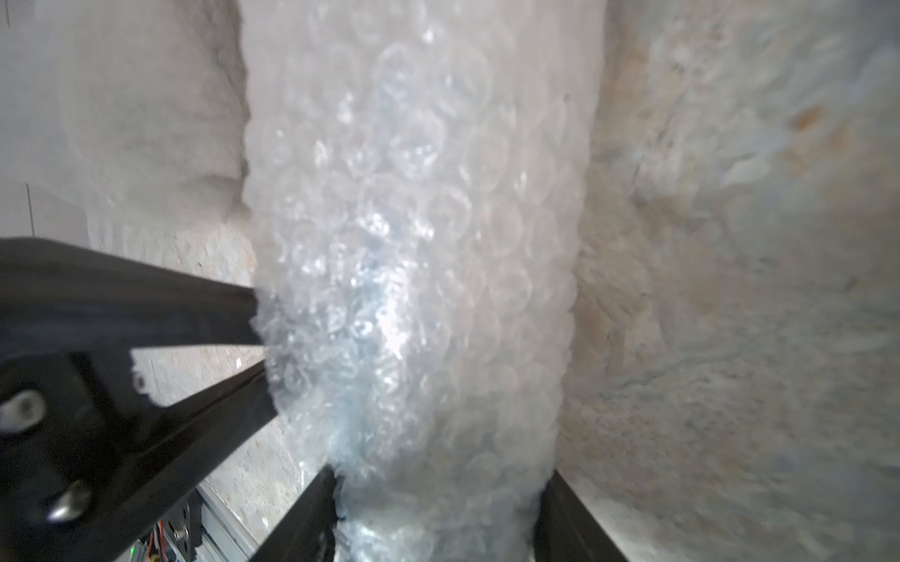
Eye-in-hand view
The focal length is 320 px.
### If the end effector wanted to touch the bubble wrap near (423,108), how should it shift along each of its own axes? (Unit: cm) A rough figure will do. Reply in plain English.
0 cm to the left, 9 cm up and 0 cm back, relative to the hand.

